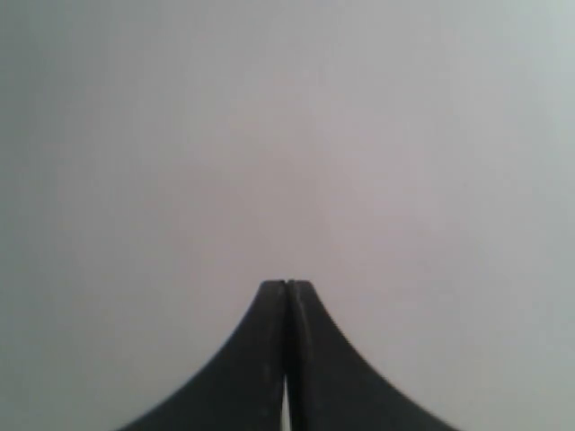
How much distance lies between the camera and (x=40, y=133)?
330 millimetres

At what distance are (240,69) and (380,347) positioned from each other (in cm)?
24.1

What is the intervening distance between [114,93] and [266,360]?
307 mm

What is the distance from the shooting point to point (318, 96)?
0.350 metres

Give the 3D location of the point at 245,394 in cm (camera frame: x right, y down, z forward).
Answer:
(-0.6, 3.0, 6.7)

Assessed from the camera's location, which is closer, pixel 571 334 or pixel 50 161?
pixel 50 161

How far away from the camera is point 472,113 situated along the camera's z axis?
14.22 inches

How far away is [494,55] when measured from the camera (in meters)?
0.368

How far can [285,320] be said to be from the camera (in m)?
0.095

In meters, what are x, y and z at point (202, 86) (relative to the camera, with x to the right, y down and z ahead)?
(-0.064, -0.084, 0.342)

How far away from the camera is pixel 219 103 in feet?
1.121

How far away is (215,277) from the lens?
0.331m

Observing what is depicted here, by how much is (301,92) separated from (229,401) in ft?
1.004

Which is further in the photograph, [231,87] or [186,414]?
[231,87]

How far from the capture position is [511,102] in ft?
1.197

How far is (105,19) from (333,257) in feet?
0.833

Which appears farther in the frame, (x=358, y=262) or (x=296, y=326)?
(x=358, y=262)

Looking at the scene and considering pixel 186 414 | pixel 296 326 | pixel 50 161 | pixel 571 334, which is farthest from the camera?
pixel 571 334

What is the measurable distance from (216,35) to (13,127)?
16.6 cm

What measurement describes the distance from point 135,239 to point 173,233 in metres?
0.028

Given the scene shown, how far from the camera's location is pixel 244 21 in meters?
0.350

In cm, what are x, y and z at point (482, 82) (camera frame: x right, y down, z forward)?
(16.0, -9.3, 36.4)

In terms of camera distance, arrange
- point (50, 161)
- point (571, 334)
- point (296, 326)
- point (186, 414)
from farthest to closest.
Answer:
point (571, 334)
point (50, 161)
point (296, 326)
point (186, 414)
